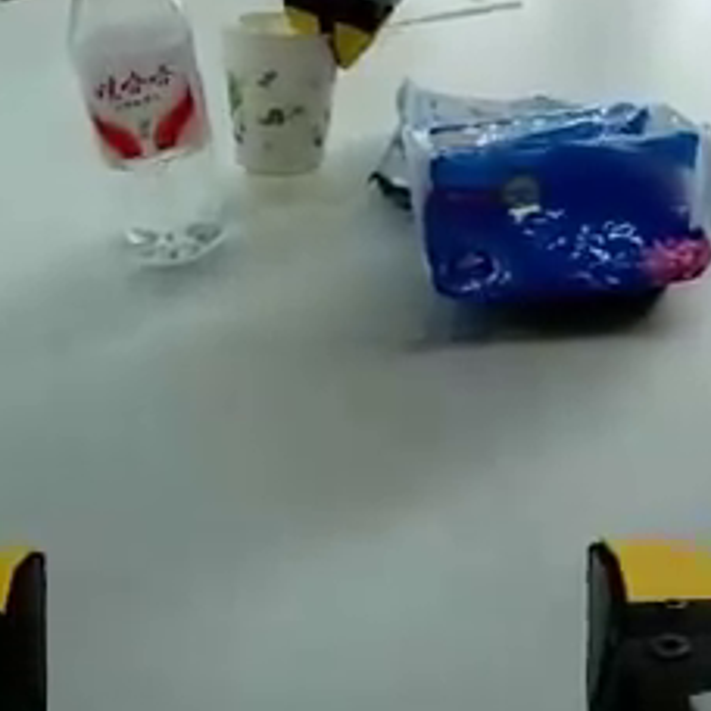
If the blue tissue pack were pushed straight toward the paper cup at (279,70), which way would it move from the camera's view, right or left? left
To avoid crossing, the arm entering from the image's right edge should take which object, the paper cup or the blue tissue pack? the blue tissue pack
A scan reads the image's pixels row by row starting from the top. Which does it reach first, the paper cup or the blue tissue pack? the paper cup
